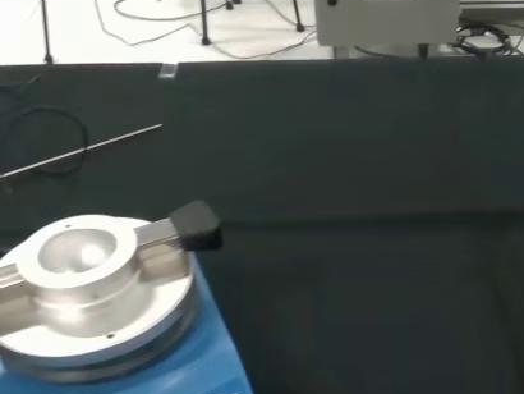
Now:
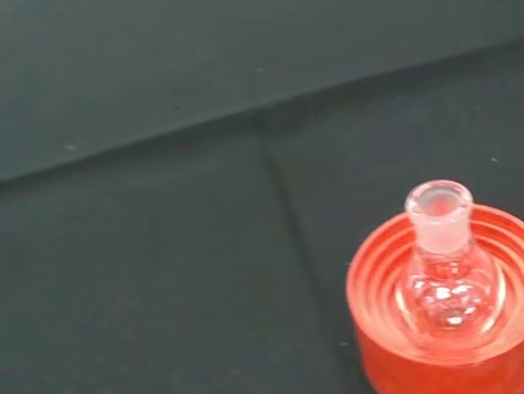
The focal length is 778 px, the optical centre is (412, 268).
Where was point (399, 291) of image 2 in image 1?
out of view
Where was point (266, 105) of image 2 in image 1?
[483, 209]
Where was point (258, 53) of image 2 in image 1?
[481, 174]
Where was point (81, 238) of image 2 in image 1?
[361, 266]
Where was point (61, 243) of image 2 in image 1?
[349, 266]
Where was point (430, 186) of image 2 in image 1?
out of view
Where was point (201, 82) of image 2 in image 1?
[441, 185]
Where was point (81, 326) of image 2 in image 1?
[360, 317]
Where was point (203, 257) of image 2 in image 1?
[437, 294]
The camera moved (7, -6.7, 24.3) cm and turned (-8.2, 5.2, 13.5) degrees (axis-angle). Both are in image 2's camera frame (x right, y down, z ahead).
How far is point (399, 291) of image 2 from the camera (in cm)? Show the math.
In image 1: out of view, so can't triangulate
Depth: about 35.7 cm
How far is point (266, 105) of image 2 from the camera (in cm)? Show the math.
In image 1: (483, 209)
Lens distortion: small
With the camera's turn undone = (483, 209) rotated by (8.2, -5.2, -13.5) degrees = (384, 89)
Disparity in x = 384 - 266 = 118 px
Pixels from centre = 384 - 412 = -28 px
Depth = (focal length * move right - pixels from centre * move ahead) / disparity = (778 * 7 - (-28) * 24.3) / 118 = (5446 - (-680.4)) / 118 = 6126.4 / 118 = 51.9 cm
